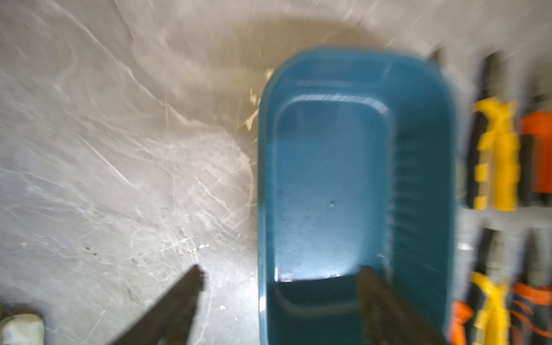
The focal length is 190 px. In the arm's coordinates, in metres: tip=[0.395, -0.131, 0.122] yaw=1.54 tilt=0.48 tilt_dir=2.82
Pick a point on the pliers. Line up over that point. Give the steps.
Pliers: at (493, 138)
Going straight down, the gripper lands at: (262, 217)
Error right in the picture ≈ 0.276 m
Error up in the picture ≈ 0.080 m
Picture right, in the arm's axes = (cos(yaw), sin(yaw)) = (cos(1.54), sin(1.54)) = (0.031, 1.000)
Picture up, in the arm's axes = (-sin(yaw), cos(yaw)) = (-1.000, 0.031)
Move = error right × picture right + error up × picture up = 0.276 × (0.031, 1.000) + 0.080 × (-1.000, 0.031) = (-0.071, 0.278) m
Goal = tip + move = (0.395, -0.131) + (-0.071, 0.278) = (0.324, 0.147) m
Distance to move = √((-0.071)² + 0.278²) = 0.287 m
Lined up to begin with (within 0.02 m)? 0.287 ≥ 0.02, so no
